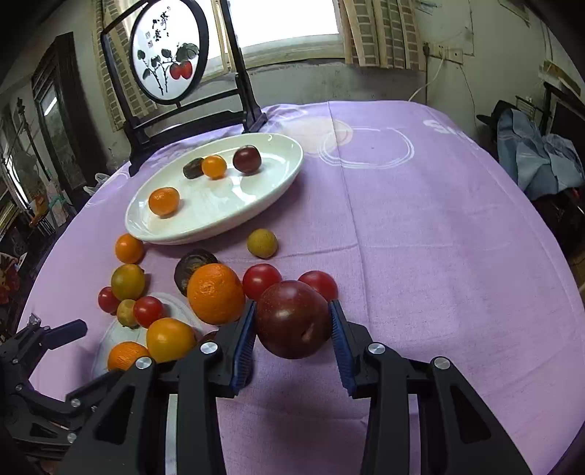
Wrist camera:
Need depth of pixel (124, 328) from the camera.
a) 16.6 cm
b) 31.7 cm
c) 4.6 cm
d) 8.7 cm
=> a
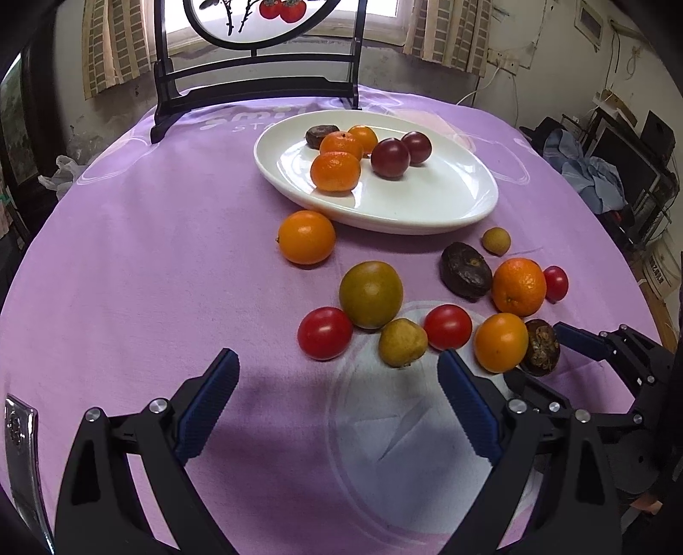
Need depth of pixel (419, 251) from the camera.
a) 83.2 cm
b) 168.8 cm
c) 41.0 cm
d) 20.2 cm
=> d
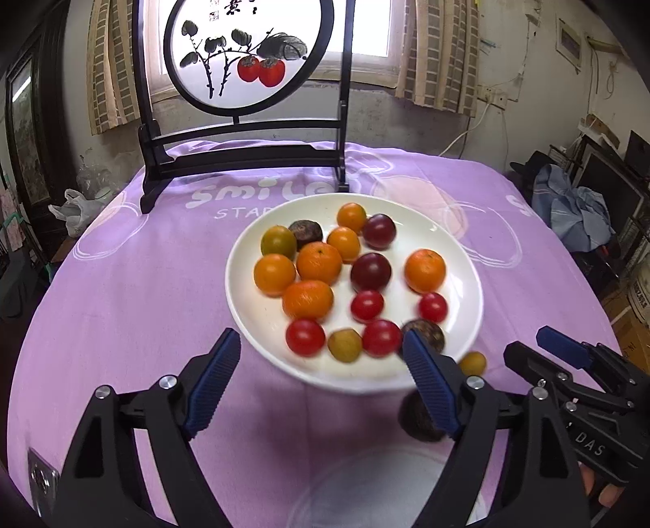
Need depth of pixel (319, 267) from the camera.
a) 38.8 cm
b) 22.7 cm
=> b
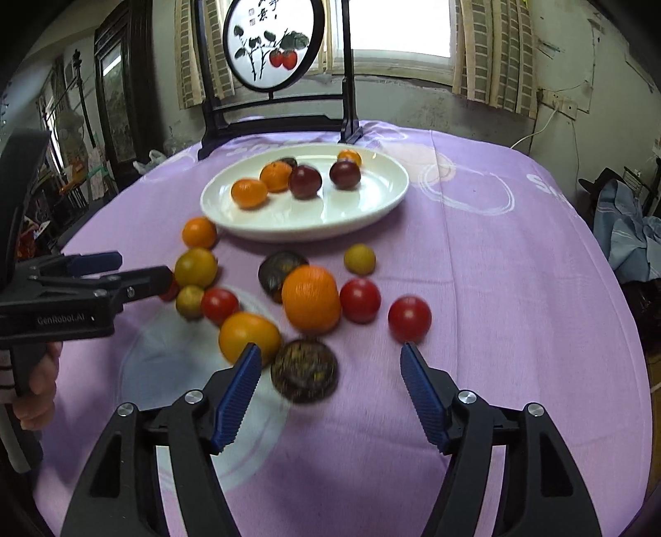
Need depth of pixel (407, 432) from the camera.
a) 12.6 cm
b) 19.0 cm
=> a
